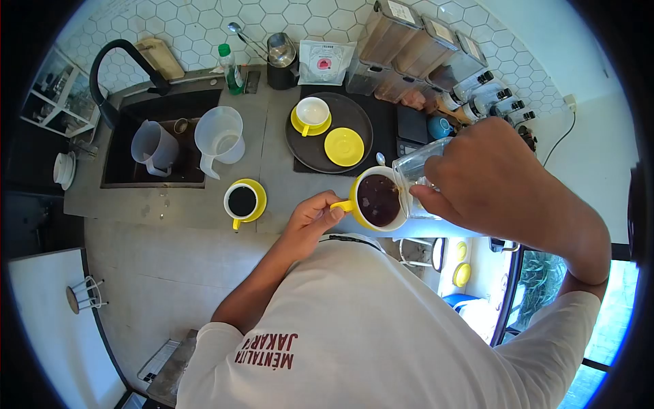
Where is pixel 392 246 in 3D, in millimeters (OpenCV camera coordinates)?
(529, 249, 1566)

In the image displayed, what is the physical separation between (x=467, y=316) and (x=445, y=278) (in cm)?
29.3

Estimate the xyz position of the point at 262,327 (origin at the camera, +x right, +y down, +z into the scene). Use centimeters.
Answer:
(-7.1, 12.8, 20.5)

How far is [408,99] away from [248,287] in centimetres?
78.3

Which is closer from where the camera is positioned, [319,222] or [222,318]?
[319,222]

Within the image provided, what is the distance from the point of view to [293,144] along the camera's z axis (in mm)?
595

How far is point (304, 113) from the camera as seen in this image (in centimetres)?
56.6

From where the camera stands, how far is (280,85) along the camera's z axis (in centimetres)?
57.8

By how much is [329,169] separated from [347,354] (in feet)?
1.72

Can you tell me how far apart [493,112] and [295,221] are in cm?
88.3

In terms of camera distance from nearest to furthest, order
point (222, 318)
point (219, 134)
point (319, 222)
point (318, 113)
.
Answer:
point (319, 222) → point (222, 318) → point (219, 134) → point (318, 113)

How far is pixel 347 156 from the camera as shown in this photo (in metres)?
0.61

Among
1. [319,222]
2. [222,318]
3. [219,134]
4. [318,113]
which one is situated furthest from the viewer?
[318,113]

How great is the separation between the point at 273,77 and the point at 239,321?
0.68 meters

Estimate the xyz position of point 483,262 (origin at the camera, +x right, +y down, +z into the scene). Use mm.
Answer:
(962, 290, 979)

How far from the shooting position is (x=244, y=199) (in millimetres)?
531

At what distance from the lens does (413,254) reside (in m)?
1.55

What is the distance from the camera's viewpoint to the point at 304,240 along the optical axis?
0.30 meters

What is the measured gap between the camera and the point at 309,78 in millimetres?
568

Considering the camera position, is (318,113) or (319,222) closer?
(319,222)

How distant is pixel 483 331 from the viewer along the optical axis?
80.2 centimetres

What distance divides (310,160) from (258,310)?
442mm
